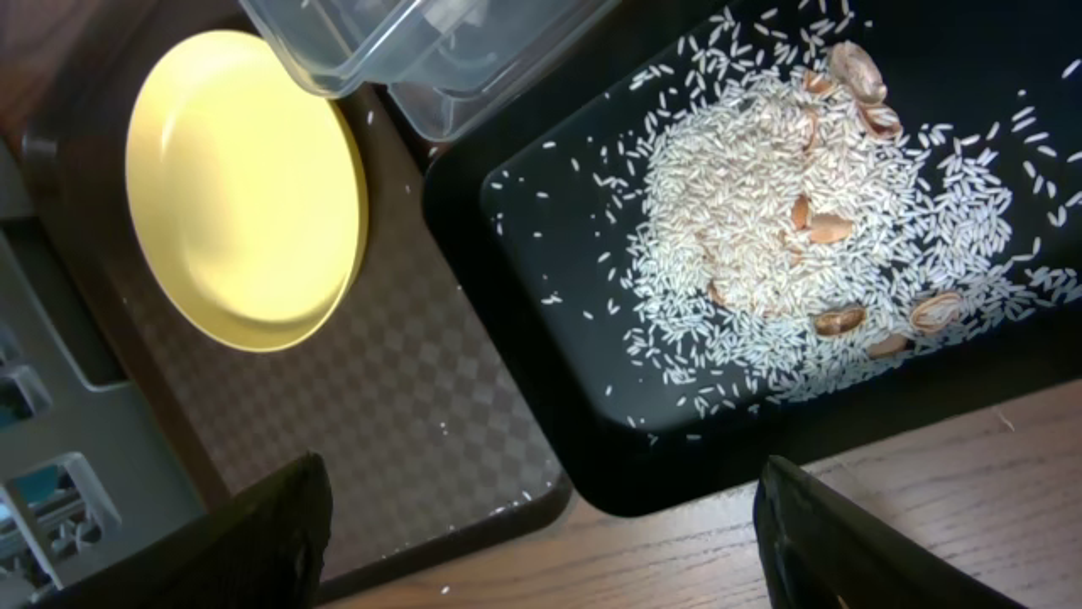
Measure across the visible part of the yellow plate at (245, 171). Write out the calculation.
Actual span: about 18.0 cm
Edge pixels: (140, 93), (342, 295)
Apparent span = sqrt((342 - 140)^2 + (295 - 93)^2) = 286 px
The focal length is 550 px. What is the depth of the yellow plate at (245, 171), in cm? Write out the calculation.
Depth = focal length * actual span / apparent span = 550 * 18.0 / 286 = 34.6 cm
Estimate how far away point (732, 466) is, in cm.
24.5
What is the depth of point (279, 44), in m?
0.187
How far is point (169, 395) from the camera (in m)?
0.410
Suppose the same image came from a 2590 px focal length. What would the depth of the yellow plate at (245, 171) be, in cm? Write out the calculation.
Depth = focal length * actual span / apparent span = 2590 * 18.0 / 286 = 163.0 cm
